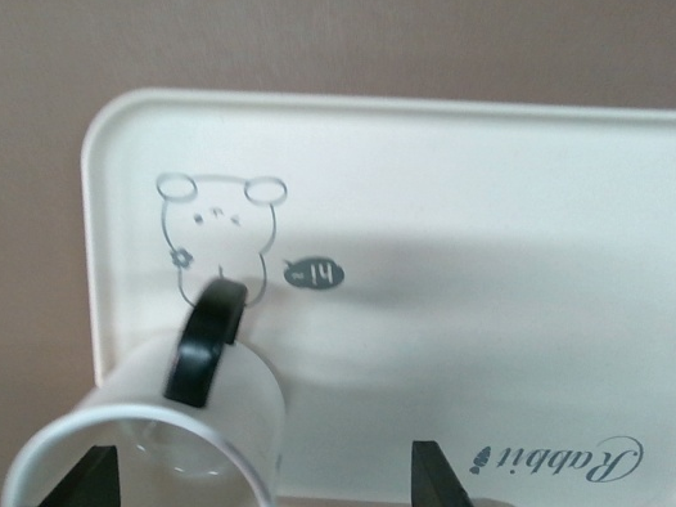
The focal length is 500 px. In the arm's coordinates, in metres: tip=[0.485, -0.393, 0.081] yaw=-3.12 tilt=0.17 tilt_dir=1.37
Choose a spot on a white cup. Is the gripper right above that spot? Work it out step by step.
White cup: at (251, 396)
Going straight down, the gripper lands at: (284, 350)
Error right in the image ≈ -0.011 m
Error up in the image ≈ -0.001 m
Image right, in the arm's axes = (cos(yaw), sin(yaw)) = (cos(-3.12), sin(-3.12)) = (-1.000, -0.022)
Image up, in the arm's axes = (-sin(yaw), cos(yaw)) = (0.022, -1.000)
Move = error right × image right + error up × image up = -0.011 × (-1.000, -0.022) + (-0.001) × (0.022, -1.000) = (0.011, 0.001) m
Target = tip + move = (0.485, -0.393) + (0.011, 0.001) = (0.496, -0.392) m
Length of the move = √(0.011² + 0.001²) = 0.011 m
Lined up (within 0.02 m)? 0.011 < 0.02, so yes
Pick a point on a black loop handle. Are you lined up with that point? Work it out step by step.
Black loop handle: at (207, 340)
Going straight down, the gripper lands at: (284, 350)
Error right in the image ≈ -0.021 m
Error up in the image ≈ 0.033 m
Image right, in the arm's axes = (cos(yaw), sin(yaw)) = (cos(-3.12), sin(-3.12)) = (-1.000, -0.022)
Image up, in the arm's axes = (-sin(yaw), cos(yaw)) = (0.022, -1.000)
Move = error right × image right + error up × image up = -0.021 × (-1.000, -0.022) + 0.033 × (0.022, -1.000) = (0.022, -0.033) m
Target = tip + move = (0.485, -0.393) + (0.022, -0.033) = (0.507, -0.426) m
Length of the move = √(0.022² + (-0.033)²) = 0.040 m
Lined up (within 0.02 m)? 0.040 ≥ 0.02, so no
